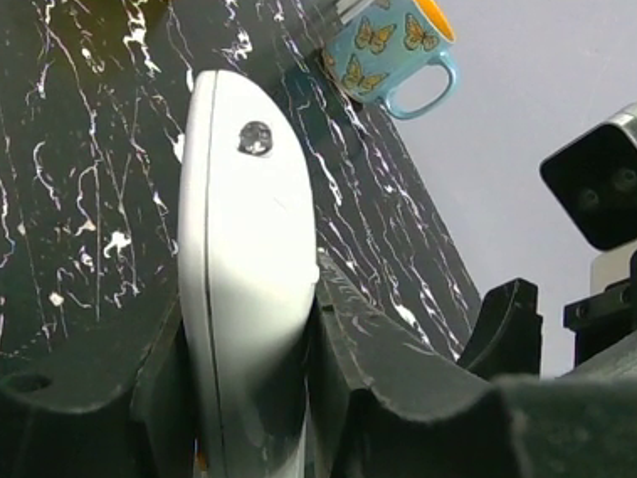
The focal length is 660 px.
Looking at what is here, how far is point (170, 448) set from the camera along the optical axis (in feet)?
0.296

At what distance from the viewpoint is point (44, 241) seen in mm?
298

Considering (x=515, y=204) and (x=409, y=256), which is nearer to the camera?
(x=409, y=256)

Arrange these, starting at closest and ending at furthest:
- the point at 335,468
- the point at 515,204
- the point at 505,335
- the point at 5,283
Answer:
the point at 335,468
the point at 505,335
the point at 5,283
the point at 515,204

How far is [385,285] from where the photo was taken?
0.549 metres

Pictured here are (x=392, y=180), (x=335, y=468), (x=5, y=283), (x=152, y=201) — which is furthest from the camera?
(x=392, y=180)

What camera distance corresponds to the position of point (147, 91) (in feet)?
1.371

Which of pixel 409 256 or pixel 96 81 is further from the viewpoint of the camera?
pixel 409 256

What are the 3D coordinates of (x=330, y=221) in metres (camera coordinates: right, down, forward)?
(0.009, -0.015, 0.530)

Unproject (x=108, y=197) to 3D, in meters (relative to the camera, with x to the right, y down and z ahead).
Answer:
(-0.113, -0.022, 0.345)

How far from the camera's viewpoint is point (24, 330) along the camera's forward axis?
27.0cm

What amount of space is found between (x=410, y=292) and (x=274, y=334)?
19.32 inches

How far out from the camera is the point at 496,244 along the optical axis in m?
0.756

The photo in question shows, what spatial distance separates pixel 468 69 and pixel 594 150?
0.571 meters

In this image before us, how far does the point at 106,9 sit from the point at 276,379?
394 millimetres

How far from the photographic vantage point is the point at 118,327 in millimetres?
94

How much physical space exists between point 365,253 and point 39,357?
323 millimetres

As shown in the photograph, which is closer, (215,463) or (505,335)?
(215,463)

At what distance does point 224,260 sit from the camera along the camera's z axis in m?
0.090

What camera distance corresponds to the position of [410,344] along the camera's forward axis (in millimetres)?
94

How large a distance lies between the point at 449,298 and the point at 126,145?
0.369 metres

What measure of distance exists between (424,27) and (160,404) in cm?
60.6

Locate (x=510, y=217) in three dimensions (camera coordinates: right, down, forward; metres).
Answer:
(0.212, -0.025, 0.750)
